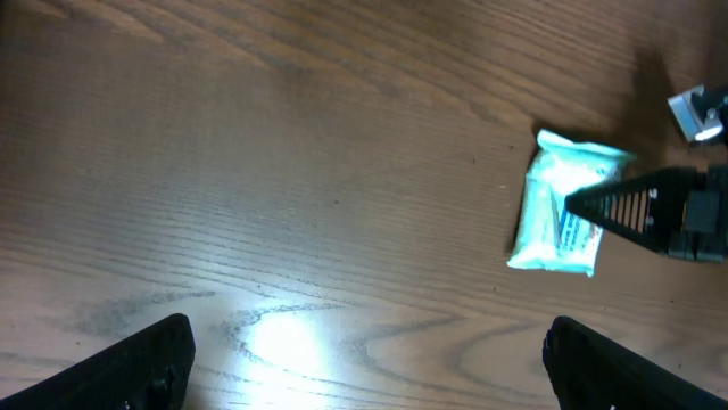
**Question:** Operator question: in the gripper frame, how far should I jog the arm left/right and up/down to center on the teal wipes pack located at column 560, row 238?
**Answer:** right 7.1 in / down 4.1 in

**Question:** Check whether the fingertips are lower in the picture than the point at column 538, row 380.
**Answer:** nope

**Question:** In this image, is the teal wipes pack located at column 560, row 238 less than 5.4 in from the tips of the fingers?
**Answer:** nope

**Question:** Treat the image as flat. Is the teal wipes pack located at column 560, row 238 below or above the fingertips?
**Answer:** above

